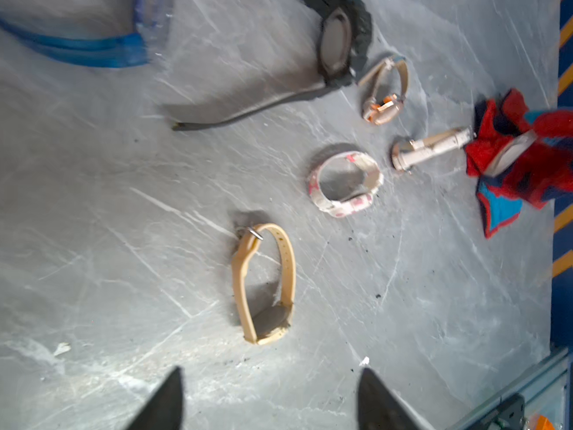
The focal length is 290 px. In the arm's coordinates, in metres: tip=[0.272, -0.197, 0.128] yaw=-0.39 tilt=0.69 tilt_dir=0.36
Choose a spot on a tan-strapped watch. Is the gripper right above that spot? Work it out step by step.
Tan-strapped watch: pixel (265, 283)
Where the gripper would land: (183, 297)
Error right in the picture ≈ 0.062 m
Error up in the picture ≈ 0.001 m
Picture right, in the arm's axes = (cos(yaw), sin(yaw)) = (cos(-0.39), sin(-0.39)) = (0.925, -0.380)
Picture up, in the arm's axes = (-sin(yaw), cos(yaw)) = (0.380, 0.925)
Move = error right × picture right + error up × picture up = 0.062 × (0.925, -0.380) + 0.001 × (0.380, 0.925) = (0.058, -0.023) m
Target = tip + move = (0.272, -0.197) + (0.058, -0.023) = (0.330, -0.220) m
Distance to move = √(0.058² + (-0.023)²) = 0.062 m
Lined up (within 0.02 m)? 0.062 ≥ 0.02, so no
